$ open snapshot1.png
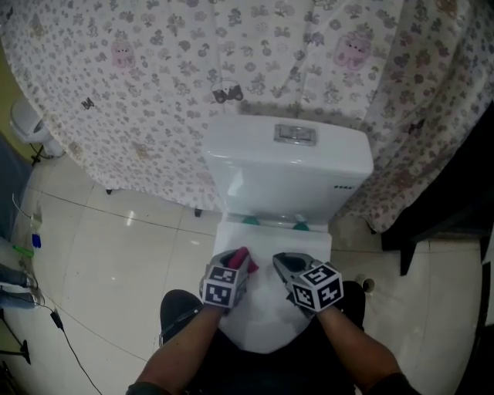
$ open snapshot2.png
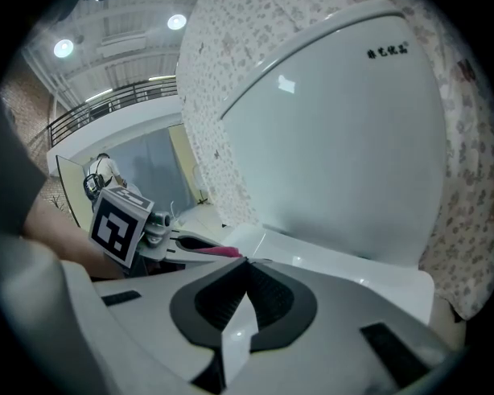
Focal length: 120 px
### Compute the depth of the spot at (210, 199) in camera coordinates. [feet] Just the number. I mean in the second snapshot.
7.9

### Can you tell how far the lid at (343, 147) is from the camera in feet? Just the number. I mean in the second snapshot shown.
0.4

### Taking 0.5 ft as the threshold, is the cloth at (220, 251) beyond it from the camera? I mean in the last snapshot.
Yep

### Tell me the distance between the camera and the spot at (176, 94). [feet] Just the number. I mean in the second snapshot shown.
7.9

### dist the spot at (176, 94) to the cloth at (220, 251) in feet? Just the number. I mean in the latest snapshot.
13.5

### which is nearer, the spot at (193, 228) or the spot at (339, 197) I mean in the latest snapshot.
spot at (339, 197)

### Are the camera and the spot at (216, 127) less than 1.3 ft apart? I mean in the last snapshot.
Nope

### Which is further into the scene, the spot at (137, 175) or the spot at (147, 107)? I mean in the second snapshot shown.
spot at (147, 107)

